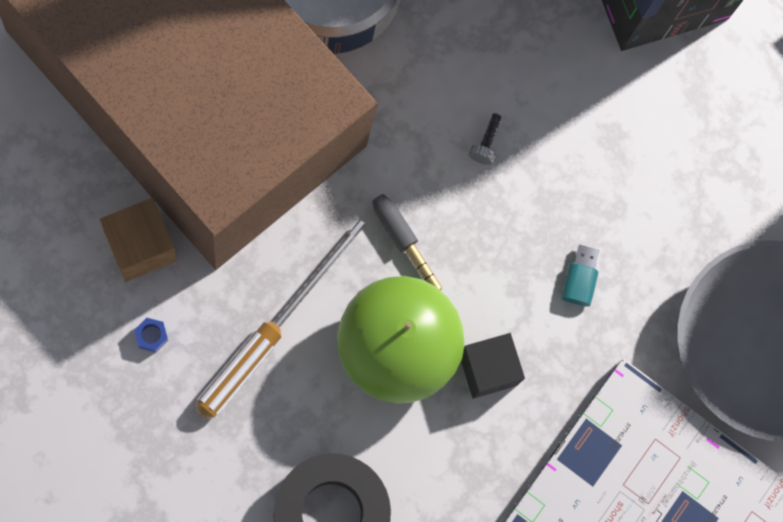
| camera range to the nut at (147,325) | 853mm. |
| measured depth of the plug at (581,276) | 878mm. |
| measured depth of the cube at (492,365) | 846mm. |
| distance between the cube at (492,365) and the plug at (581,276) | 77mm. |
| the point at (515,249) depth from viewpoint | 889mm. |
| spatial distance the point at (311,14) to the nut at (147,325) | 192mm. |
